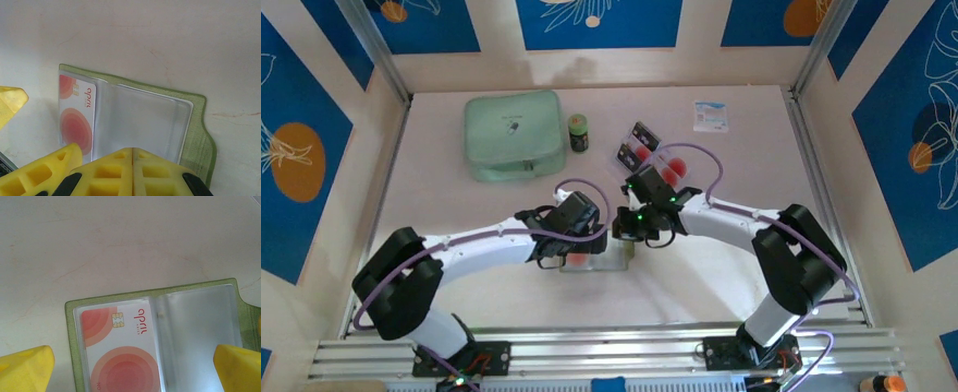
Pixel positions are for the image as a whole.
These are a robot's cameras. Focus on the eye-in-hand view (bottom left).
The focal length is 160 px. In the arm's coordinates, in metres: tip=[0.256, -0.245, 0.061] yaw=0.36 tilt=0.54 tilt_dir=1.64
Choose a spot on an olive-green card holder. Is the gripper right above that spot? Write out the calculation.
Olive-green card holder: at (72, 331)
Where the gripper would land: (126, 340)
Error right in the image ≈ -0.043 m
Error up in the image ≈ 0.008 m
Image right, in the arm's axes = (cos(yaw), sin(yaw)) = (cos(0.36), sin(0.36)) = (0.936, 0.352)
Image up, in the arm's axes = (-sin(yaw), cos(yaw)) = (-0.352, 0.936)
Move = error right × image right + error up × image up = -0.043 × (0.936, 0.352) + 0.008 × (-0.352, 0.936) = (-0.043, -0.008) m
Target = tip + move = (0.256, -0.245) + (-0.043, -0.008) = (0.213, -0.253) m
Length of the move = √((-0.043)² + (-0.008)²) = 0.044 m
Lined up (within 0.02 m)? 0.044 ≥ 0.02, so no
